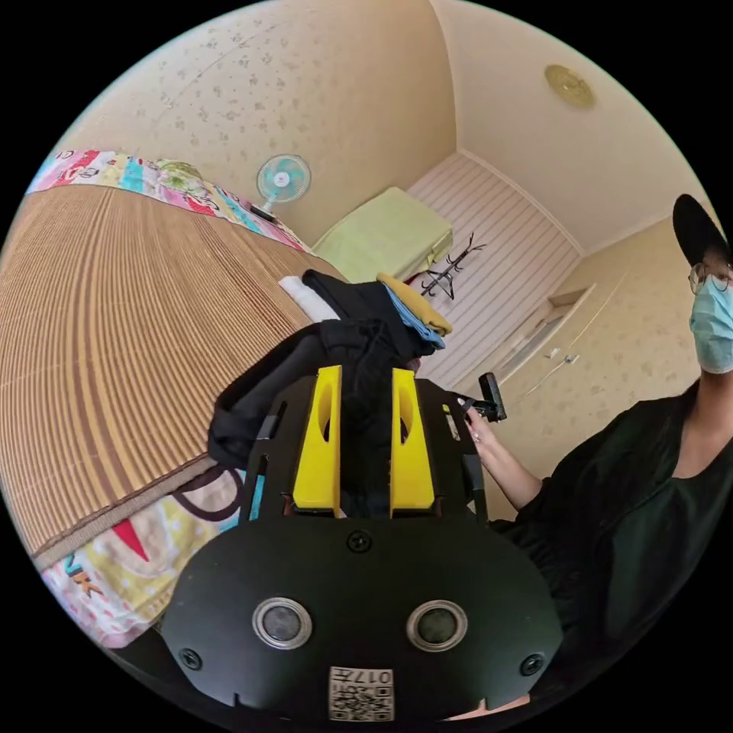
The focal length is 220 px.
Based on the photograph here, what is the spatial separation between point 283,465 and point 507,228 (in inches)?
108.88

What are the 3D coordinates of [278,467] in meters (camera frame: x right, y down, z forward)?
(-0.033, 0.033, 0.069)

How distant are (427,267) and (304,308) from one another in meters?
1.891

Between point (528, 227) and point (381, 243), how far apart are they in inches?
67.38

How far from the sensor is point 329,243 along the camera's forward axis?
1835 millimetres

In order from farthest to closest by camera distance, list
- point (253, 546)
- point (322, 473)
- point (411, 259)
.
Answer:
1. point (411, 259)
2. point (322, 473)
3. point (253, 546)

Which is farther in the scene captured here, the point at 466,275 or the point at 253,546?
the point at 466,275

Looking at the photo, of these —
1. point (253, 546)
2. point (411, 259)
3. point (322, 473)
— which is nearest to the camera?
point (253, 546)

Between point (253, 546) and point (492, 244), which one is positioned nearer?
point (253, 546)

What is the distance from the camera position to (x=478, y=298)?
6.607ft

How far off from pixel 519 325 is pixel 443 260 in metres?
1.064

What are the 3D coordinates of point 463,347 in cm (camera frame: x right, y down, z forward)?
(100.4, -29.4, 219.0)

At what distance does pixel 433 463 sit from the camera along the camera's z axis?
2.86 inches

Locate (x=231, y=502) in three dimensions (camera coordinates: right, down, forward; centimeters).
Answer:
(-11.3, 10.4, 13.7)

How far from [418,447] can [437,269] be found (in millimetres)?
2290

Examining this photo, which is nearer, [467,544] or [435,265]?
[467,544]

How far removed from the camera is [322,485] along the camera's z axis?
6.5 cm

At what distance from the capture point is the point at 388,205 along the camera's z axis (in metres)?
1.703

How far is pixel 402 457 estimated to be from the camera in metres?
0.075

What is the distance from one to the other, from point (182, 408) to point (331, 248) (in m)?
2.094

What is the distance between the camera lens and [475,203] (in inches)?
69.84

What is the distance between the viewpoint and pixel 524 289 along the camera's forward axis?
184.9cm

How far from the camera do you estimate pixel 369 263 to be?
1.778m
